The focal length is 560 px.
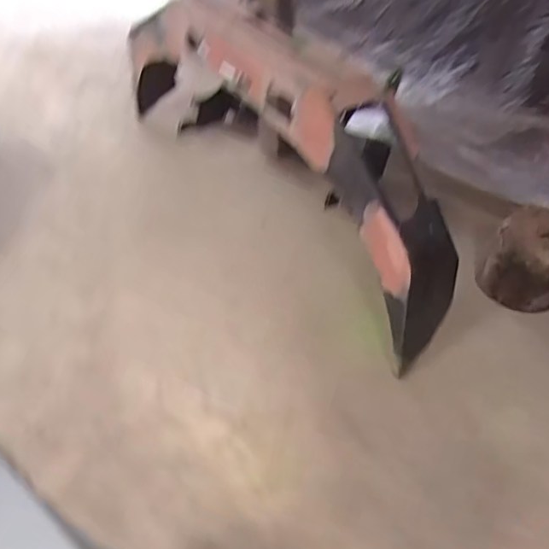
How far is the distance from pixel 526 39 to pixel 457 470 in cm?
141.9

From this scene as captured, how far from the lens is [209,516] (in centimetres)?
124.9

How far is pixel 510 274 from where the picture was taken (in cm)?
175.1

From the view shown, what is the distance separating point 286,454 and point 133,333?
1.763ft

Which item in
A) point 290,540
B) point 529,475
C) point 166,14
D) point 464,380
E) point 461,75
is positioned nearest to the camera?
point 290,540

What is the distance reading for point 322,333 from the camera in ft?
5.413

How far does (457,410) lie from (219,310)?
2.384 feet

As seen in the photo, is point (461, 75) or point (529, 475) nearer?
point (529, 475)

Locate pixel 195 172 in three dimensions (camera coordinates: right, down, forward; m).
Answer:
(-0.266, -0.347, 1.924)

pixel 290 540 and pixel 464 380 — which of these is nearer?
pixel 290 540

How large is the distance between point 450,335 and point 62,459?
109.0cm

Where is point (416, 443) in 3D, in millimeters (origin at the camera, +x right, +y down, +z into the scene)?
(373, 445, 1432)

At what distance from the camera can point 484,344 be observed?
1.605 m

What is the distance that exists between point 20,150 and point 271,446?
4.765 ft

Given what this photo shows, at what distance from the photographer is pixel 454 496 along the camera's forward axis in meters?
1.322

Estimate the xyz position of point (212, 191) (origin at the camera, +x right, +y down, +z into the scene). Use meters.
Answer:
(-0.207, -0.275, 1.878)

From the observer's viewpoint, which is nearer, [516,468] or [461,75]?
[516,468]

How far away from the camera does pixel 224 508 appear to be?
4.177 feet

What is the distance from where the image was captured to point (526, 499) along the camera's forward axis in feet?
4.302

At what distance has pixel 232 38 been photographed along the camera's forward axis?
166.1cm

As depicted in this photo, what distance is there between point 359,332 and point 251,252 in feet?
1.408

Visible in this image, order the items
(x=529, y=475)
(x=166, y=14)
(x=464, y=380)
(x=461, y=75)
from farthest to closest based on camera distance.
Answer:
(x=461, y=75)
(x=166, y=14)
(x=464, y=380)
(x=529, y=475)

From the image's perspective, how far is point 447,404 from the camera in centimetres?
150.5
